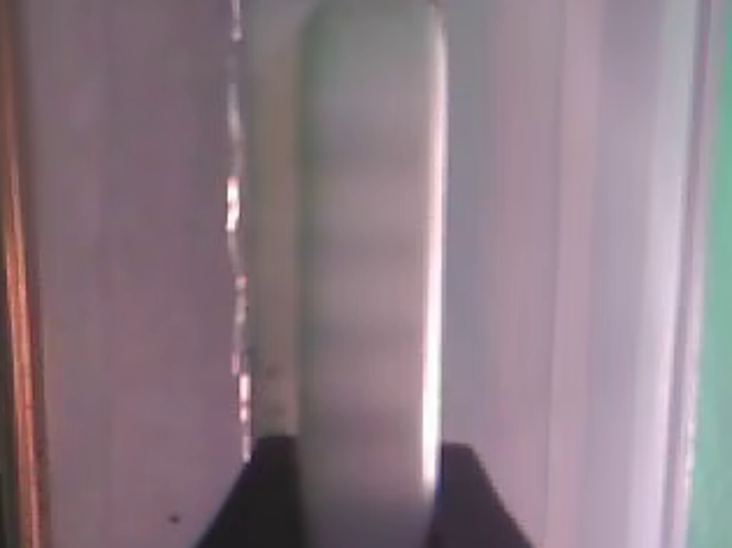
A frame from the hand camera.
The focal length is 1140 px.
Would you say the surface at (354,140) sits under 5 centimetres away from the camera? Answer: no
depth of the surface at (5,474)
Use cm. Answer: 30.4 centimetres
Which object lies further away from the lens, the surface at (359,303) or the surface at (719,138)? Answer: the surface at (719,138)
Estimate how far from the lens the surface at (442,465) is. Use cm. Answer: 11.1 centimetres
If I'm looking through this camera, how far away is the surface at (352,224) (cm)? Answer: 9.6 centimetres
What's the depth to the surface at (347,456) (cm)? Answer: 9.9 centimetres
